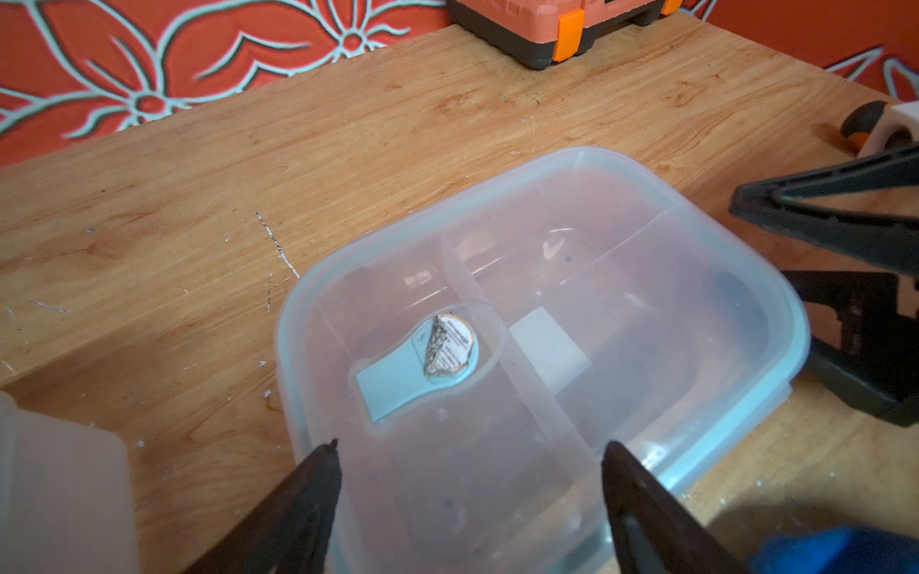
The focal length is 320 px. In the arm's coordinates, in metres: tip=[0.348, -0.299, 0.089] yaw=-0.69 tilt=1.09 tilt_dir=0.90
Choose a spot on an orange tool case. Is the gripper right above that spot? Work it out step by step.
Orange tool case: at (543, 30)
Spot straight below the gripper: (469, 484)
Error right in the image ≈ 0.079 m
Error up in the image ≈ 0.362 m
Image right, in the arm's axes = (cos(yaw), sin(yaw)) = (cos(-0.69), sin(-0.69)) = (0.771, -0.637)
Image up, in the arm's axes = (-sin(yaw), cos(yaw)) = (0.637, 0.771)
Move = error right · image right + error up · image up = 0.079 · (0.771, -0.637) + 0.362 · (0.637, 0.771) = (0.292, 0.229) m
Goal = tip + move = (0.348, -0.299) + (0.292, 0.229) = (0.640, -0.070) m
Distance to move = √(0.292² + 0.229²) = 0.371 m
Lined up (within 0.02 m)? 0.371 ≥ 0.02, so no
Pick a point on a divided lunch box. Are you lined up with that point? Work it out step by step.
Divided lunch box: at (627, 327)
Spot straight below the gripper: (469, 484)
Error right in the image ≈ 0.094 m
Error up in the image ≈ 0.073 m
Image right, in the arm's axes = (cos(yaw), sin(yaw)) = (cos(-0.69), sin(-0.69)) = (0.771, -0.637)
Image up, in the arm's axes = (-sin(yaw), cos(yaw)) = (0.637, 0.771)
Move = error right · image right + error up · image up = 0.094 · (0.771, -0.637) + 0.073 · (0.637, 0.771) = (0.119, -0.004) m
Goal = tip + move = (0.348, -0.299) + (0.119, -0.004) = (0.467, -0.303) m
Distance to move = √(0.119² + (-0.004)²) = 0.119 m
Lined up (within 0.02 m)? 0.119 ≥ 0.02, so no
